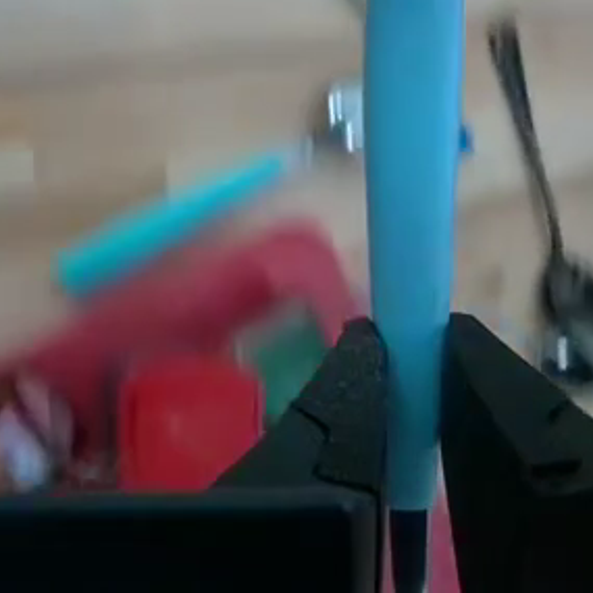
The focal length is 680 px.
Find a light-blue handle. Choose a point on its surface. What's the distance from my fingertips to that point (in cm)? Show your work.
Where the fingertips would meet: pixel (401, 347), depth ≈ 11.0 cm
Light-blue handle: pixel (413, 5), depth ≈ 8.4 cm
Forward = object depth − fingertip depth = 8.4 − 11.0 = -2.6 cm
Right of the fingertips ≈ -0.1 cm
Down from the fingertips ≈ -4.7 cm
Distance = √(forward² + right² + down²) = √((-2.6)² + (-0.1)² + (-4.7)²) = 5.4 cm
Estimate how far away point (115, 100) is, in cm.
29.9
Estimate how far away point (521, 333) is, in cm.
38.3
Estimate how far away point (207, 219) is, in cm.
31.2
